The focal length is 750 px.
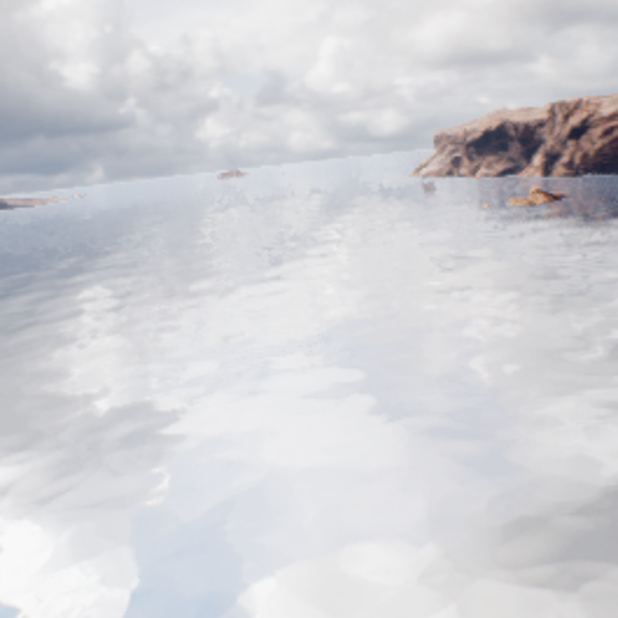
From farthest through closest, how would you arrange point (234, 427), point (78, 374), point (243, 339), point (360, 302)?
point (360, 302) → point (243, 339) → point (78, 374) → point (234, 427)

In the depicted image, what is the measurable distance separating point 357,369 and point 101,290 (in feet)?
137

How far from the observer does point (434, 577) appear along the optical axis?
74.4 feet

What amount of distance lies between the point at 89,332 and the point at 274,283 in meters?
19.4

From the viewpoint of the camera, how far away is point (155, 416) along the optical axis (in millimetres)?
37676

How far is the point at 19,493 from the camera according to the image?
3009cm

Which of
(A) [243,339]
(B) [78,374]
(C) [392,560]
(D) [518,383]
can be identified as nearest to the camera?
(C) [392,560]

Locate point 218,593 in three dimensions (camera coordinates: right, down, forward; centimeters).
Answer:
(-281, 831, 2248)

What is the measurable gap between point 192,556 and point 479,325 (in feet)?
97.2

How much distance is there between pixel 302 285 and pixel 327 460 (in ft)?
125

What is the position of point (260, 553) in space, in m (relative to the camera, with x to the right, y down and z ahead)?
(-1.71, 7.77, 24.51)

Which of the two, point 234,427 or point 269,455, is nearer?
point 269,455

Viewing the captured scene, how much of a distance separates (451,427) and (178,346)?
23189mm

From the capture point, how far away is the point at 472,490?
2765 centimetres

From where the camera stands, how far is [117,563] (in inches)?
963

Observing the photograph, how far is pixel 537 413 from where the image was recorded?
34089mm

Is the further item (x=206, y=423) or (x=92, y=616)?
(x=206, y=423)

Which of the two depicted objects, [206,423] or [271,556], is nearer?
[271,556]

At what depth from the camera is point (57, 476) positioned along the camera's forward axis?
31395mm

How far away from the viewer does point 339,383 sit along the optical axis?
132 ft

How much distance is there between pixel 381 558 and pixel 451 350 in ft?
72.5

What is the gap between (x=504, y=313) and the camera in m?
51.7

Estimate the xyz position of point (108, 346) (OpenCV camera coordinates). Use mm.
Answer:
(-14560, 2621, 52549)
